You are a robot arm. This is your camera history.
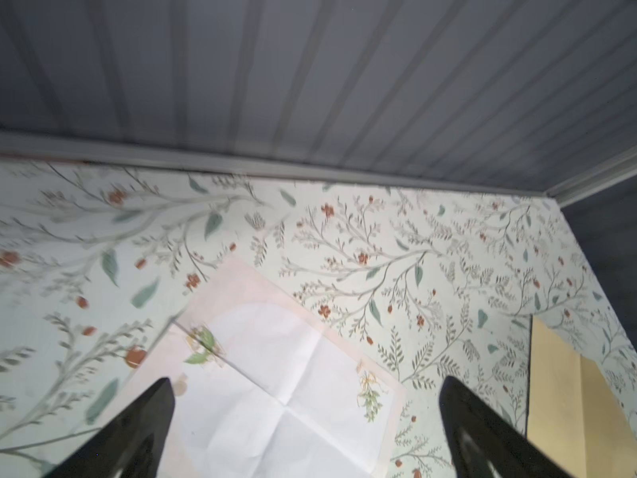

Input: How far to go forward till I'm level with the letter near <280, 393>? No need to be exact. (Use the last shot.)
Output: 0.11 metres
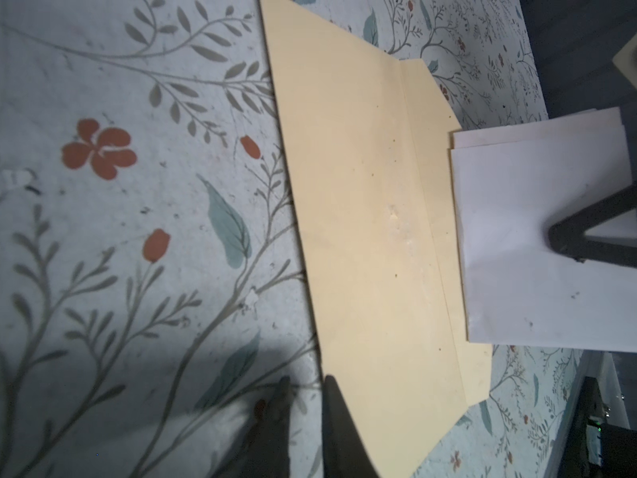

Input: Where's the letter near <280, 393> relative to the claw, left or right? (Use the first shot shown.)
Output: left
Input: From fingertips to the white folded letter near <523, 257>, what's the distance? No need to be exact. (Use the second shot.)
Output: 0.16 metres
